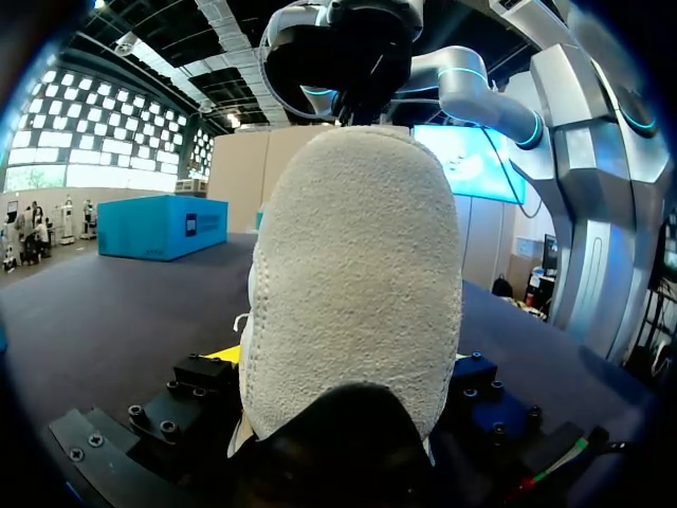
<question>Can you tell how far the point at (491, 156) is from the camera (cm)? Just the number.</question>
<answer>135.3</answer>
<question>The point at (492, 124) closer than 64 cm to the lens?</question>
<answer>yes</answer>
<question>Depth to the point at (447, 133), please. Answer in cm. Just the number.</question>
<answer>158.4</answer>
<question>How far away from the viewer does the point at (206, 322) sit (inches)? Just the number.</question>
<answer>7.4</answer>
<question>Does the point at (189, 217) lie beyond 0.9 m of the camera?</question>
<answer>no</answer>
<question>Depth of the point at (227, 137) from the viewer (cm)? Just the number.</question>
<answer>223.6</answer>
